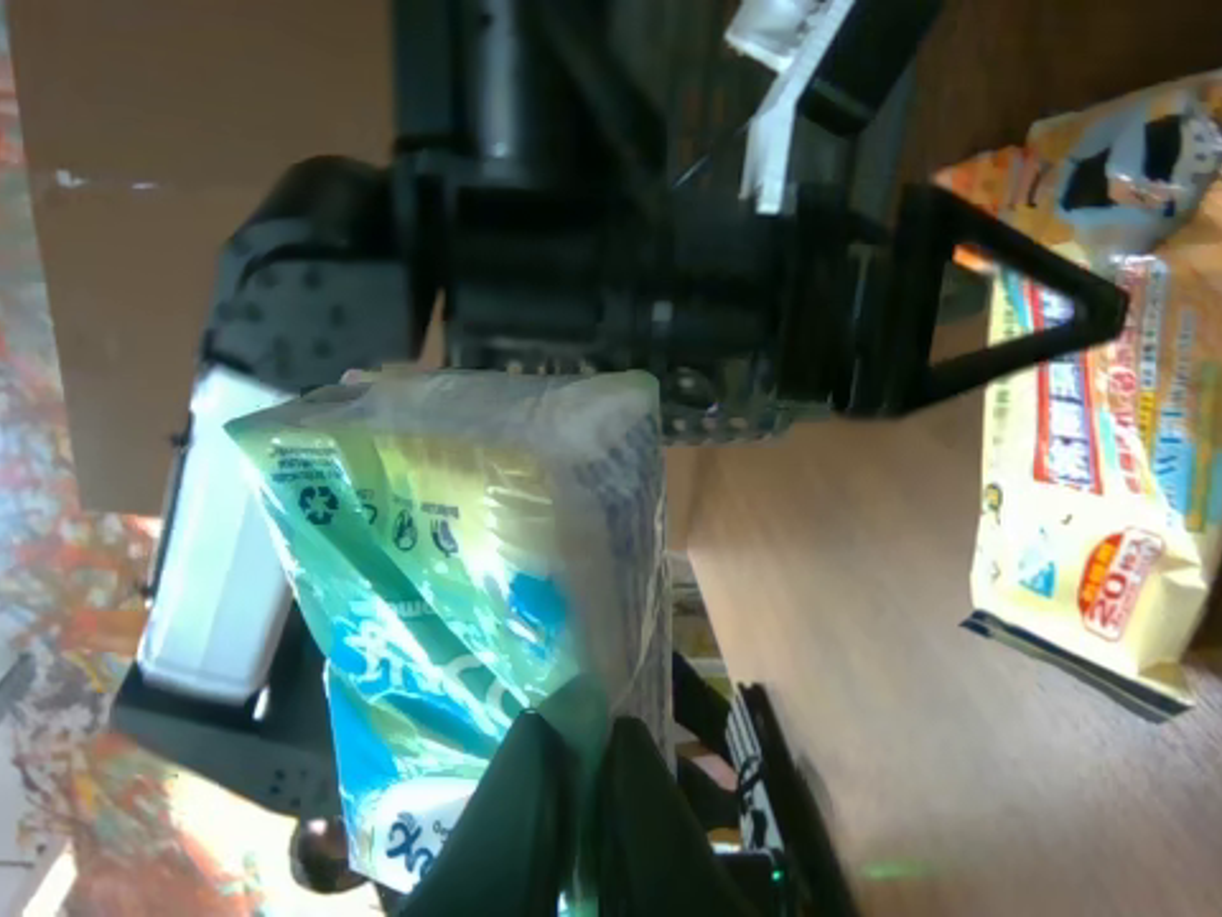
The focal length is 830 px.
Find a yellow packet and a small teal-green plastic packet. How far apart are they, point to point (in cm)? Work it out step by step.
Yellow packet: at (1121, 429), depth ~ 27.7 cm
Small teal-green plastic packet: at (464, 485), depth ~ 8.5 cm
Gap in the image plane ~ 19.6 cm
Depth gap = 27.7 - 8.5 = 19.2 cm
Straight-line distance = sqrt(gap in the image plane**2 + depth gap**2) = sqrt(19.6**2 + 19.2**2) = 27.4 cm
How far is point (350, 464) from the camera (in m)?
0.091
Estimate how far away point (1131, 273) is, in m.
0.271
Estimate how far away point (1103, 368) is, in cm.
28.1
